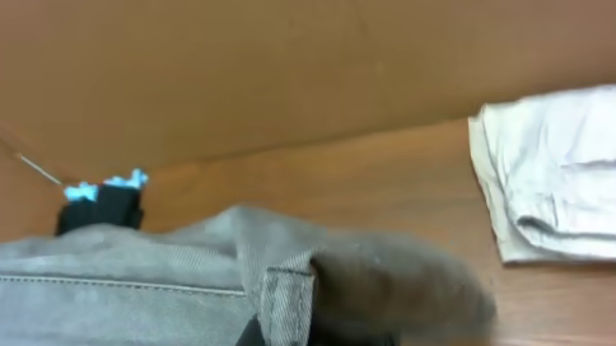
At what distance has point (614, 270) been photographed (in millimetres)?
530

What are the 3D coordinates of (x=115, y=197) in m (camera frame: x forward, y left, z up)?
(0.907, 0.438, -0.056)

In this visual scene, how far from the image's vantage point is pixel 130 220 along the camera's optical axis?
882mm

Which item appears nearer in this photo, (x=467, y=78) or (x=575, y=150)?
(x=575, y=150)

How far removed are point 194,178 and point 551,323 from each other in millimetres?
696

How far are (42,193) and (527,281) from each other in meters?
1.073

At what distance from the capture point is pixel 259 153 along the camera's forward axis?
2.886 ft

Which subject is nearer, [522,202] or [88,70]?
[522,202]

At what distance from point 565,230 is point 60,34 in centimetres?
79.4

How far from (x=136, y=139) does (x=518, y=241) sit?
739 mm

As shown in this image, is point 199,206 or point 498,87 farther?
point 199,206

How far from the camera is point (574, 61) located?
0.661 m

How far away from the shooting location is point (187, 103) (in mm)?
777

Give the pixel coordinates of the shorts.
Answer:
[97,309]

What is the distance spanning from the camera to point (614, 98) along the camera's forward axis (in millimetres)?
606

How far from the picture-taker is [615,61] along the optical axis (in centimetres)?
65.8

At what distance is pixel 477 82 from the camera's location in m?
0.703

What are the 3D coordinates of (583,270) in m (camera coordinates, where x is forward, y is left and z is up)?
(0.541, -0.350, -0.125)
